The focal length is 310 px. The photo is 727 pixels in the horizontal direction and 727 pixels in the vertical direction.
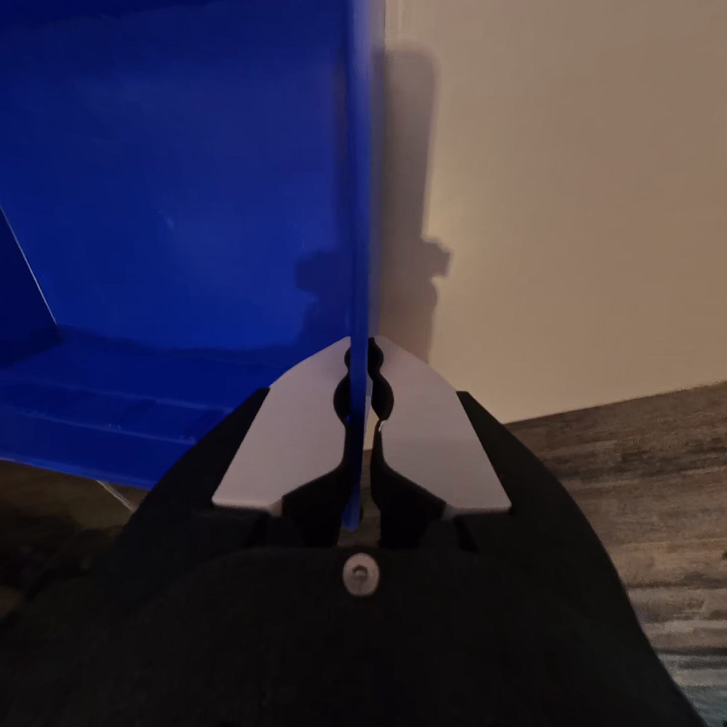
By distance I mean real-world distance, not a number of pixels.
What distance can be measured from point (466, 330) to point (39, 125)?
0.945ft

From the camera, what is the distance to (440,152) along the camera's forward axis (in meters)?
0.177

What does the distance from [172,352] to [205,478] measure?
0.624ft

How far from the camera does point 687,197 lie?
6.95 inches

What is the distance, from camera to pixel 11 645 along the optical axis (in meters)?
1.600

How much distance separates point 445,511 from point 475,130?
0.651ft

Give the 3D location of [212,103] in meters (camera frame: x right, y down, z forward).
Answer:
(-0.075, -0.130, 0.153)

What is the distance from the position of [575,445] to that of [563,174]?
53.52 inches

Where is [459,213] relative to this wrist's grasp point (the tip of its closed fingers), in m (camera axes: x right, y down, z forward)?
(0.061, -0.085, 0.049)

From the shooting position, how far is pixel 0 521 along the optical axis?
1.951 m

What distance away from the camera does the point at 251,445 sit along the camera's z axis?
7.6 cm

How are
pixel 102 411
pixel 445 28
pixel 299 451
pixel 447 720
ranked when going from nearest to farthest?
pixel 447 720, pixel 299 451, pixel 445 28, pixel 102 411

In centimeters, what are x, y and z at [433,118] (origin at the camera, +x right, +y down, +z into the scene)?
(3.9, -13.6, 16.9)

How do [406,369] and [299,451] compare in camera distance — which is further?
[406,369]

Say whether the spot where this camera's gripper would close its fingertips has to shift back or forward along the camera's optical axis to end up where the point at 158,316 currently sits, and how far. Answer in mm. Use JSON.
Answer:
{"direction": "forward", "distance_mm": 68}

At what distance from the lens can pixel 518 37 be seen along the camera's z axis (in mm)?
150

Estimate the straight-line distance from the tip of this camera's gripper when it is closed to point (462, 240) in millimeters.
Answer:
112

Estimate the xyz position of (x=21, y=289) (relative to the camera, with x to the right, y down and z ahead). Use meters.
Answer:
(-0.239, -0.052, 0.213)

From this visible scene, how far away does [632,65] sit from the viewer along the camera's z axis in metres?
0.151

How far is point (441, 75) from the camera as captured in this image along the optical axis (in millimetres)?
160

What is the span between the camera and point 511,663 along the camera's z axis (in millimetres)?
41

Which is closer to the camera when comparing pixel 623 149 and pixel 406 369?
pixel 406 369

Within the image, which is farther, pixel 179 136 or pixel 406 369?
pixel 179 136

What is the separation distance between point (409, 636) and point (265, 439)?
5.1 centimetres

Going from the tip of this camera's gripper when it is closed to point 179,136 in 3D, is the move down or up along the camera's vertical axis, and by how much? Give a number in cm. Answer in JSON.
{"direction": "up", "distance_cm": 11.1}

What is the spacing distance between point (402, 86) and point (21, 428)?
0.918 feet

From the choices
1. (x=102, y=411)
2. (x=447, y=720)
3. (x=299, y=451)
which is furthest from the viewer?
(x=102, y=411)
